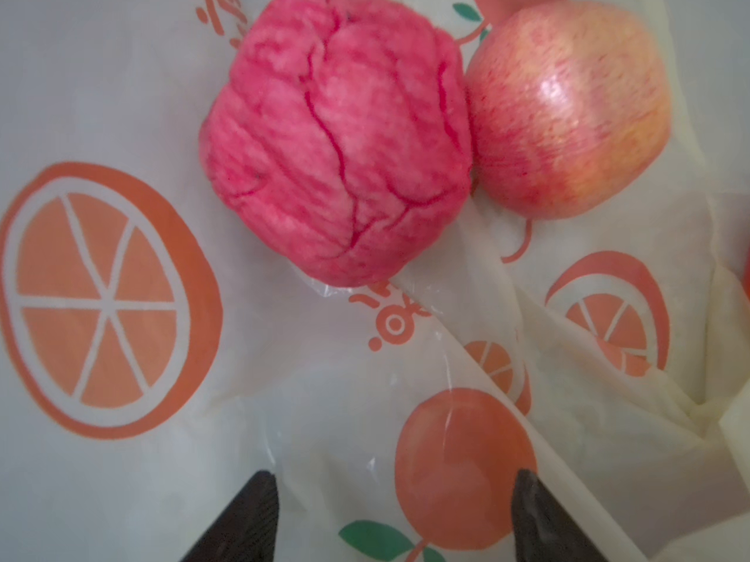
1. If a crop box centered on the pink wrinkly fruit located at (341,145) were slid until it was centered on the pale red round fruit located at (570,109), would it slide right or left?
Right
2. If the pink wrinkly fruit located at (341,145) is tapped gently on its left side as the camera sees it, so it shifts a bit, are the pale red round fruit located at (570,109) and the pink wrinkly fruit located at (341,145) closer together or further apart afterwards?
Closer together
